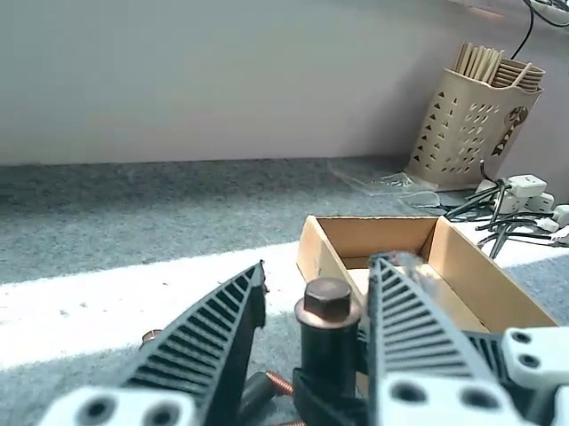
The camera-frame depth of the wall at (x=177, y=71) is 43.0 cm.
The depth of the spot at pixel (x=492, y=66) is 55.4 cm.
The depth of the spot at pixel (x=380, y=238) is 39.3 cm.
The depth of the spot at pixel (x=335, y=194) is 51.1 cm.
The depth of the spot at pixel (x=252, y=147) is 53.3 cm.
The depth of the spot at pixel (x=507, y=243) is 50.0 cm.
